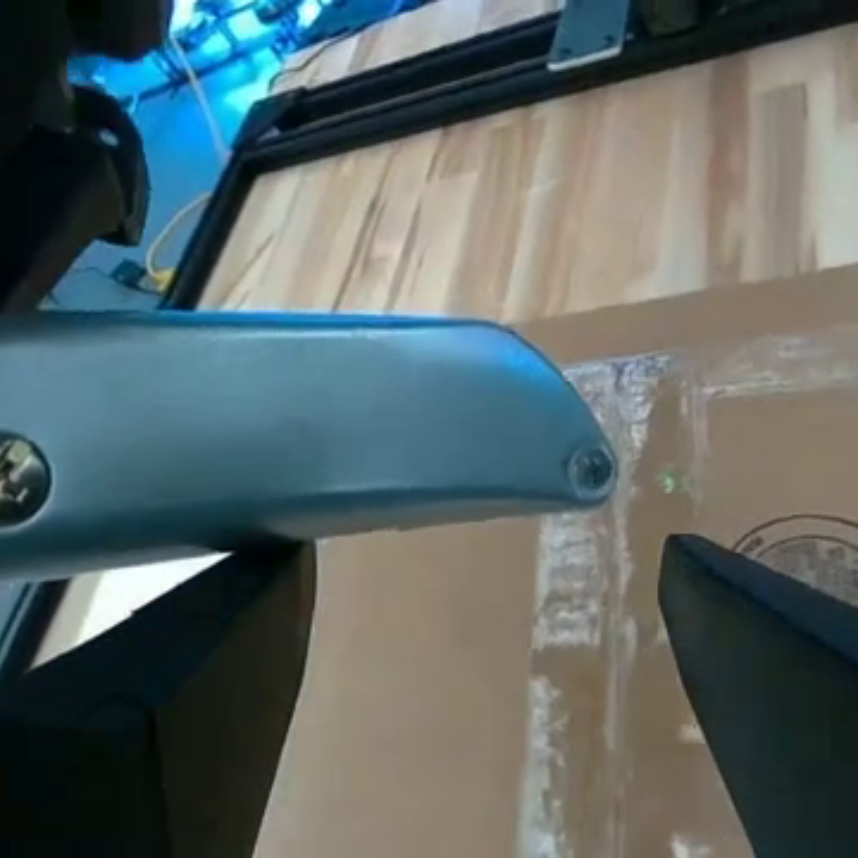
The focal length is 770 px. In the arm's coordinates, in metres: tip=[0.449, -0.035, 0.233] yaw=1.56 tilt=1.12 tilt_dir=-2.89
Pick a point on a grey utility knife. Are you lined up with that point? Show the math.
Grey utility knife: pixel (67, 442)
Going straight down, the gripper lands at: (488, 570)
Error right in the image: about -0.028 m
Error up in the image: about -0.002 m
Image right, in the arm's axes = (cos(yaw), sin(yaw)) = (cos(1.56), sin(1.56)) = (0.011, 1.000)
Image up, in the arm's axes = (-sin(yaw), cos(yaw)) = (-1.000, 0.011)
Move = error right * image right + error up * image up = -0.028 * (0.011, 1.000) + (-0.002) * (-1.000, 0.011) = (0.002, -0.028) m
New position = tip + move = (0.449, -0.035) + (0.002, -0.028) = (0.451, -0.063) m
Length of the move = sqrt(0.002^2 + (-0.028)^2) = 0.028 m
Lined up (within 0.02 m)? 0.028 >= 0.02, so no
